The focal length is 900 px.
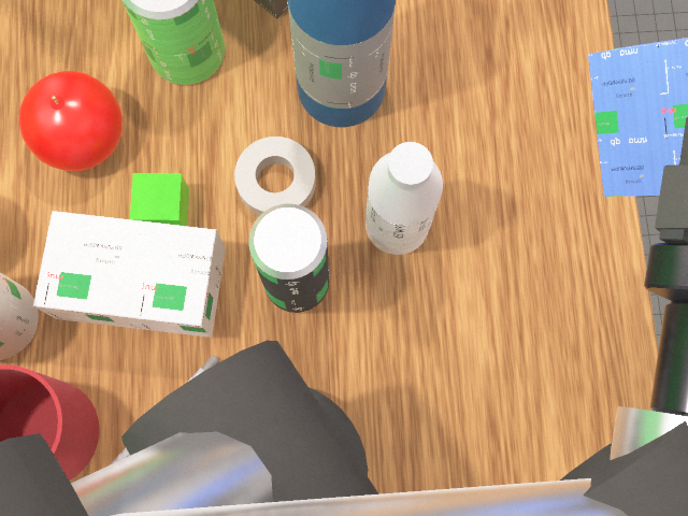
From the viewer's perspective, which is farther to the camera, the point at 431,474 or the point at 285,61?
the point at 285,61

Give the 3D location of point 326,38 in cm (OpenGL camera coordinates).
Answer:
(-1.2, 15.0, -61.7)

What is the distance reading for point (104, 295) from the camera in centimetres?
67.6

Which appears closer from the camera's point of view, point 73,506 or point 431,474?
point 73,506

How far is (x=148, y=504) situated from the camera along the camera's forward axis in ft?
1.340

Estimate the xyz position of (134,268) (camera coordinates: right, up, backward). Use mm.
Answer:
(-157, -8, -681)

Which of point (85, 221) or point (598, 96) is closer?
point (598, 96)

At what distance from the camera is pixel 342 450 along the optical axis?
510mm

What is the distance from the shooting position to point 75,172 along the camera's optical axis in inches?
29.92

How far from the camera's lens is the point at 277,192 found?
736 mm

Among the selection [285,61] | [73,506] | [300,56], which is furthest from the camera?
[285,61]

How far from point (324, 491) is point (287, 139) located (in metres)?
0.350

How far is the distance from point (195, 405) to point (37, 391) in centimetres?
28.3

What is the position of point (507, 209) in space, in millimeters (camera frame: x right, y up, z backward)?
(137, 41, -754)

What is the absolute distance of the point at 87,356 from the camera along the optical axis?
2.373ft

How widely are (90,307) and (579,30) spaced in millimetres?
476

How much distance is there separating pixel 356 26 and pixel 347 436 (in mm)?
297

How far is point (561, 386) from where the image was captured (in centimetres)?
71.9

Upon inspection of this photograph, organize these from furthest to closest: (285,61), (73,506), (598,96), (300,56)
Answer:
(285,61) > (300,56) > (598,96) > (73,506)

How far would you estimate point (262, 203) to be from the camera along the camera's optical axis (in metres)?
0.734

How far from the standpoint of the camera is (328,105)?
72.9 cm

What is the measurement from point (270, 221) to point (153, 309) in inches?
5.02

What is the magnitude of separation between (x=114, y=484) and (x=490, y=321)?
39.3 cm
